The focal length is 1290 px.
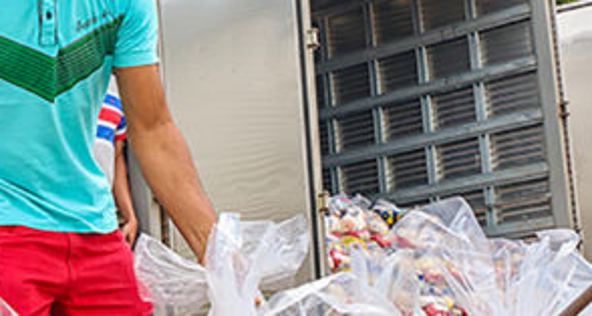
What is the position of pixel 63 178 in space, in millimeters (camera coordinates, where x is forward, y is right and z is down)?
(2676, -485, 42)

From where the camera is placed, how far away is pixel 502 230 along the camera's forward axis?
7573 mm

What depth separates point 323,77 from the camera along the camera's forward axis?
27.7 feet

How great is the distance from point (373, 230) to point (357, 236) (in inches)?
7.3

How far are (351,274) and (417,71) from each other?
19.4ft

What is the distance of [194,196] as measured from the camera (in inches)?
112

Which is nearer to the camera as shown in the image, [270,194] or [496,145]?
[270,194]

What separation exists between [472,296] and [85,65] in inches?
42.8

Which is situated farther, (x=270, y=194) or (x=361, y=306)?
(x=270, y=194)

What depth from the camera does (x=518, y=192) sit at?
7.56 metres

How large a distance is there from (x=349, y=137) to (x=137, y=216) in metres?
3.69

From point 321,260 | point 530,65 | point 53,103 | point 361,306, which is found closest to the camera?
point 361,306

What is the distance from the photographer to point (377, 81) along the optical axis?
26.8ft

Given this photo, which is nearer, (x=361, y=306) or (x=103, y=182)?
(x=361, y=306)

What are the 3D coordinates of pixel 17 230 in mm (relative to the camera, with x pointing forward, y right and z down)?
(2580, -563, 146)

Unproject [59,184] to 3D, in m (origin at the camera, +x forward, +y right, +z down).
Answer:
(2.67, -0.49, 0.05)

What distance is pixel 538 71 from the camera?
7.45 meters

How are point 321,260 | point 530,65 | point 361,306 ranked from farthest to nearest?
point 530,65, point 321,260, point 361,306

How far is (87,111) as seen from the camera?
9.04ft

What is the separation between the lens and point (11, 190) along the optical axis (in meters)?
2.62

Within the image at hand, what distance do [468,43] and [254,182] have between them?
2.75 meters

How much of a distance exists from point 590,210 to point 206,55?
149 inches

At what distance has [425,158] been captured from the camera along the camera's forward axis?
787 cm
